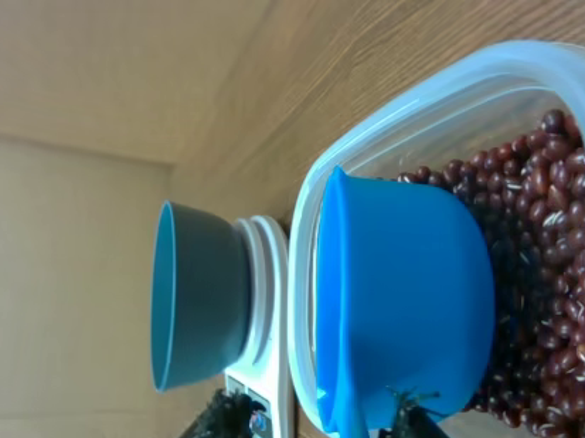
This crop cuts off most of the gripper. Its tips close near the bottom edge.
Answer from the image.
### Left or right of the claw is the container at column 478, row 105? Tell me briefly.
Confirmed: right.

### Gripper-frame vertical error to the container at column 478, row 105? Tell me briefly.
Shift 2.2 inches up.

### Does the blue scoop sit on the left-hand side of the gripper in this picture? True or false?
False.

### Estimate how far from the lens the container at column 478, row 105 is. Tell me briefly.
About 5.1 inches.

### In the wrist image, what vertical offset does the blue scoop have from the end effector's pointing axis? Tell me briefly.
Moving 0.7 inches up aligns it.

